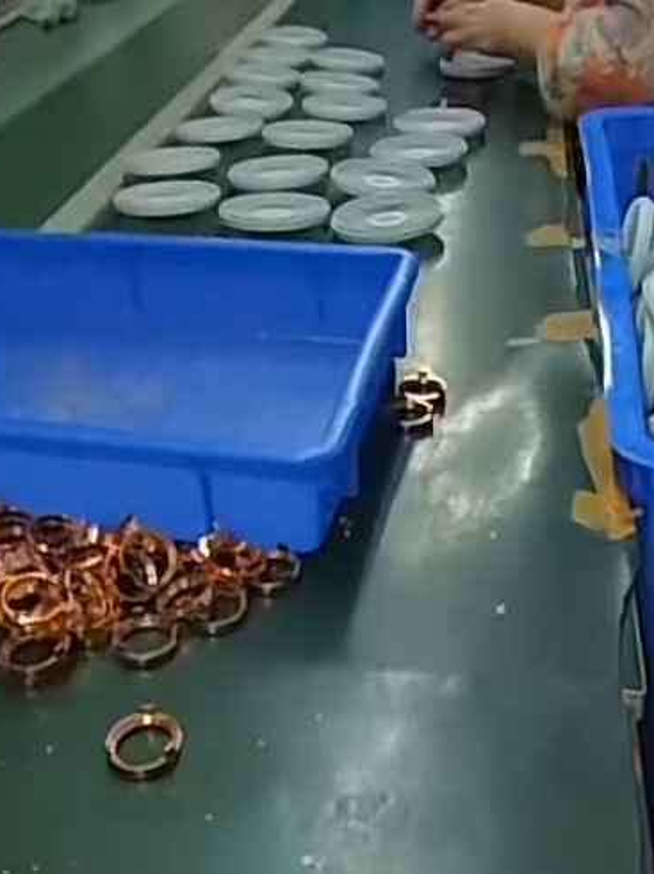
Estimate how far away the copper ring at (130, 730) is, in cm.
40.4
